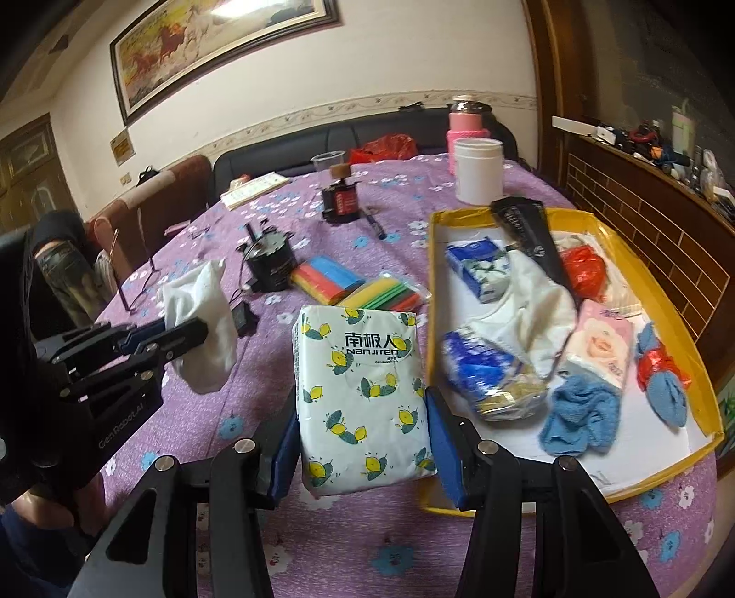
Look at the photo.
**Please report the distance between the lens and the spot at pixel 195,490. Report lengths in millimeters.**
61 millimeters

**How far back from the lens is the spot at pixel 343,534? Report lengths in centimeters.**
13.0 centimeters

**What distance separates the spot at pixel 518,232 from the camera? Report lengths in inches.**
8.6 inches

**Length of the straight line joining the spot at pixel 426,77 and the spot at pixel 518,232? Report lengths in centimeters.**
169.7 centimeters

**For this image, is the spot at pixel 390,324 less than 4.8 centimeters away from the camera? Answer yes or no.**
No

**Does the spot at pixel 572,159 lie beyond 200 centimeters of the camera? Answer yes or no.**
No

